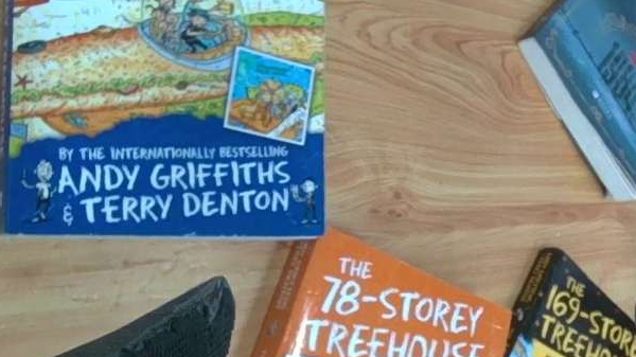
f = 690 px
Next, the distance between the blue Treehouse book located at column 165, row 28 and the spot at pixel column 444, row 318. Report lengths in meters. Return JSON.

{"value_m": 0.200}

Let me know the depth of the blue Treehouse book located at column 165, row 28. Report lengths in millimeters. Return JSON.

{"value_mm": 306}

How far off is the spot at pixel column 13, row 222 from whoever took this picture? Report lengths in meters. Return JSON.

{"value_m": 0.272}

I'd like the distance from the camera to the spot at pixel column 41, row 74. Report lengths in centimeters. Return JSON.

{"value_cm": 28.1}

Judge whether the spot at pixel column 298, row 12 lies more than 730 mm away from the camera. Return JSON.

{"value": false}

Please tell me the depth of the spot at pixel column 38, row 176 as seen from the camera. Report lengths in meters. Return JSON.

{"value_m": 0.277}

